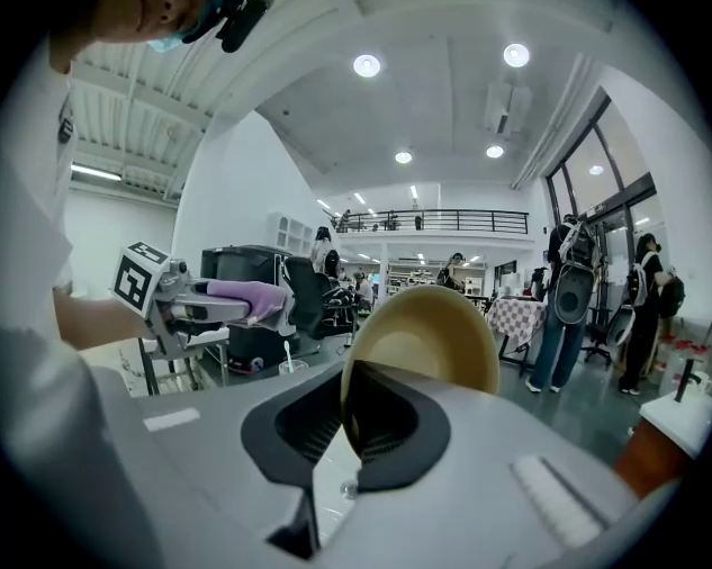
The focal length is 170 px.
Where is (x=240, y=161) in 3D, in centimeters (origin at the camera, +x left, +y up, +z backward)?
(175.3, 185.7, -190.9)

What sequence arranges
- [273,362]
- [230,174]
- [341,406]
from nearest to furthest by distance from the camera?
[341,406] → [273,362] → [230,174]

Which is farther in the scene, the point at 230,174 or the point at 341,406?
the point at 230,174

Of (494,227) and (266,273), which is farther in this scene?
(494,227)

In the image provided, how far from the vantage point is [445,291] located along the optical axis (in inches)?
4.61

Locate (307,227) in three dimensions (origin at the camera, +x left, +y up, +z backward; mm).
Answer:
(1012, 1189, -3372)

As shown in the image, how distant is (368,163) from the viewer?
5282 mm

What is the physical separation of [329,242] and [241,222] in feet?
4.53

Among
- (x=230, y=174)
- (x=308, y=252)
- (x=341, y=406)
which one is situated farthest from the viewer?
(x=308, y=252)

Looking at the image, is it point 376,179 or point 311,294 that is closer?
point 311,294

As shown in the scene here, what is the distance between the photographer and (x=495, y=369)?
117 millimetres

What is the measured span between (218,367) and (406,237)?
5.68m

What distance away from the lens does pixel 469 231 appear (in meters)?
4.61

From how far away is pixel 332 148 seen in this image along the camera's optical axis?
475.9cm

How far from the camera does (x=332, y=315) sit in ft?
4.43

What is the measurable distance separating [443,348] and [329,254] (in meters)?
2.12

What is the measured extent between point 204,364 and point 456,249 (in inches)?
253.72

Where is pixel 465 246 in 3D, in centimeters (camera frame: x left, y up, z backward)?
(-350.8, 118.9, -485.8)

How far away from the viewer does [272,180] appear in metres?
2.54

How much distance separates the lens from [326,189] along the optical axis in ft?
21.21

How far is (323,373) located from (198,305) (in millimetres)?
189

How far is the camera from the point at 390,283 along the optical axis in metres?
6.07

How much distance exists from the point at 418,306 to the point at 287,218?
10.673 feet
